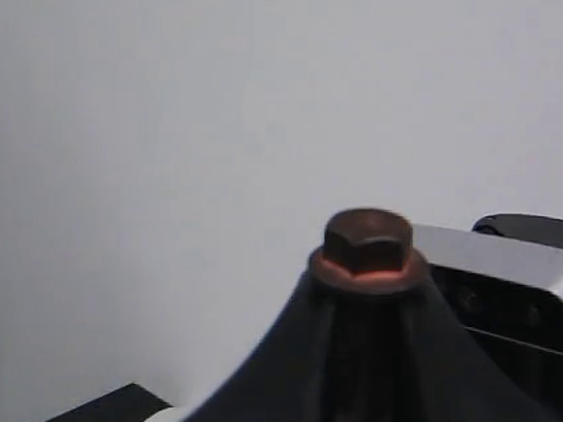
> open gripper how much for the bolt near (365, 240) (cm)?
Roughly 1.4cm.
